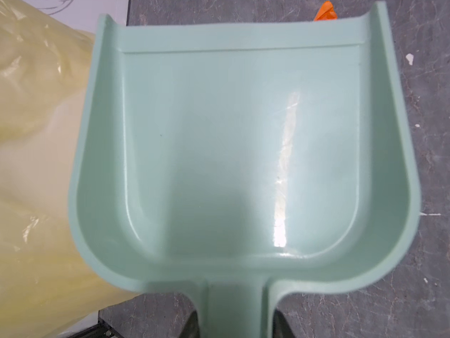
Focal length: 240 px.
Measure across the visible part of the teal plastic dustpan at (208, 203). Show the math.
True size ≈ 13.5 cm
Edge pixels: (69, 211), (419, 193)
Size in pixels = √((419 - 69)² + (211 - 193)²) = 350 px
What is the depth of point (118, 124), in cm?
12.5
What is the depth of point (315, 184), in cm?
11.6
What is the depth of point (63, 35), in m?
0.14
